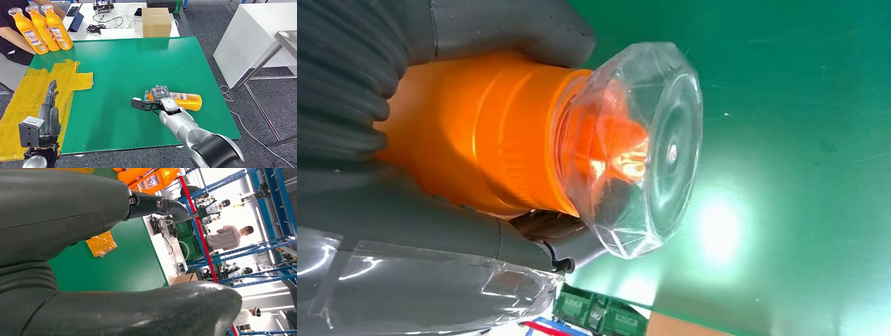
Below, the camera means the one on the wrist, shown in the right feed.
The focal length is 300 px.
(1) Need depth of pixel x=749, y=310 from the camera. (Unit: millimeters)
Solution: roughly 451 millimeters
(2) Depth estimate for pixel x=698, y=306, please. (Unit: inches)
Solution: roughly 20.4 inches
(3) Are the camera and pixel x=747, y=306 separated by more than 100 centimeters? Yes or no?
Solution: no
